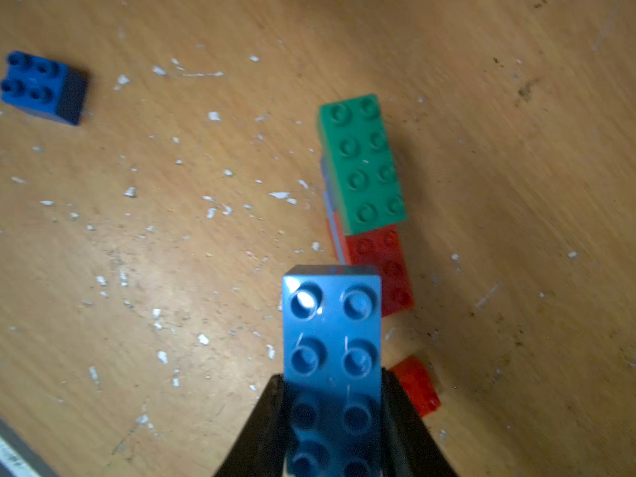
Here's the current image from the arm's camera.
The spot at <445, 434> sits 21.1cm from the camera.
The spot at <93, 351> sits 19.0cm from the camera.
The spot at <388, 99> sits 21.6cm from the camera.
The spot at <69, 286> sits 19.0cm from the camera.
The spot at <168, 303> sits 19.6cm from the camera.
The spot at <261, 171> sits 20.5cm from the camera.
